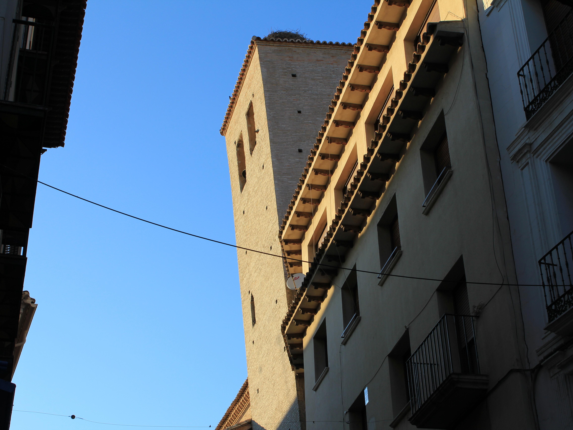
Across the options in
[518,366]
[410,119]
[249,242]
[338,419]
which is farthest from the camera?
[249,242]

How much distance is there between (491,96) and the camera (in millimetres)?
10632

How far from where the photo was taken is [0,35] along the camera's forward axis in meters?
8.47

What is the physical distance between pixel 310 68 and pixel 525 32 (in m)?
19.0

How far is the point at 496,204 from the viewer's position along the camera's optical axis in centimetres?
981

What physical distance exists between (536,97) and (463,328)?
10.3 ft

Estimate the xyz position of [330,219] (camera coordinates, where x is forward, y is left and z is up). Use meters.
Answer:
(18.43, -1.01, -0.11)

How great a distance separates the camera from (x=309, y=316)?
60.0 feet

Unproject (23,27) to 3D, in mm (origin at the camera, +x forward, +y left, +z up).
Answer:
(12582, 4130, 2937)

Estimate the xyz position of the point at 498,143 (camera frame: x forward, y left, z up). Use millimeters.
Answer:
(10171, -2707, 915)

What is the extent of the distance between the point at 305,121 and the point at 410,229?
14.3 m

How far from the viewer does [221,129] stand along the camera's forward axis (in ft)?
108

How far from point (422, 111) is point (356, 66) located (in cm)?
356

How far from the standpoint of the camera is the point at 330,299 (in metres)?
17.0

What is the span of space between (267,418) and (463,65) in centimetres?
1451

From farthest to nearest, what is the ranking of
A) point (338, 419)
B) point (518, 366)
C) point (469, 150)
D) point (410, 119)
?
point (338, 419) → point (410, 119) → point (469, 150) → point (518, 366)

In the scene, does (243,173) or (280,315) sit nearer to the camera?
(280,315)

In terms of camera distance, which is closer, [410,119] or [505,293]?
[505,293]

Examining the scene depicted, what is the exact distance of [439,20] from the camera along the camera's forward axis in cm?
1305

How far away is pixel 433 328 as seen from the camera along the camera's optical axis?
33.7ft

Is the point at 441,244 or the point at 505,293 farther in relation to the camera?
the point at 441,244

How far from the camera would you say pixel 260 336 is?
80.7 feet

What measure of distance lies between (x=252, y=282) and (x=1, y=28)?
18168 mm
